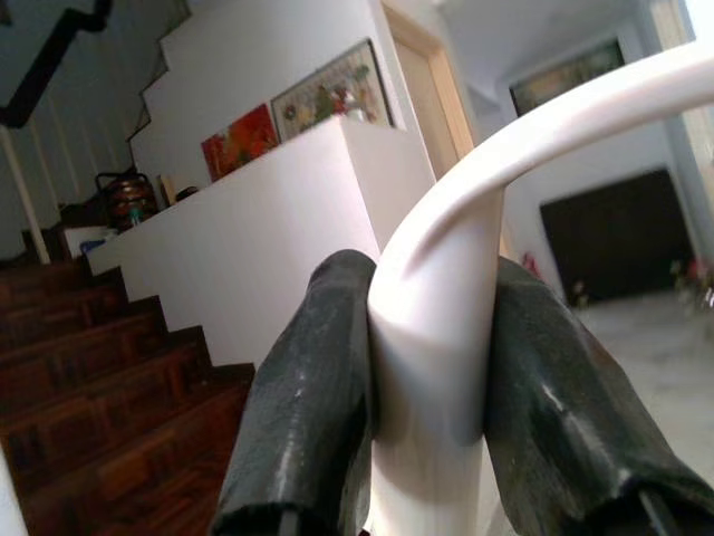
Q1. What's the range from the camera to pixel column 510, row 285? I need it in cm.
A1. 7.1 cm

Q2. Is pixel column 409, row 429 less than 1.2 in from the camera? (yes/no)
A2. no

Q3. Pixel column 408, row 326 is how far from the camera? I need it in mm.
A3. 67 mm

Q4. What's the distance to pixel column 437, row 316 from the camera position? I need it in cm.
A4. 6.5 cm

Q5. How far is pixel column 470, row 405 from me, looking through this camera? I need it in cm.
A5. 7.2 cm

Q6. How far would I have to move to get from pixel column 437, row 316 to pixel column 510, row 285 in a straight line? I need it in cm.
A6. 1.5 cm

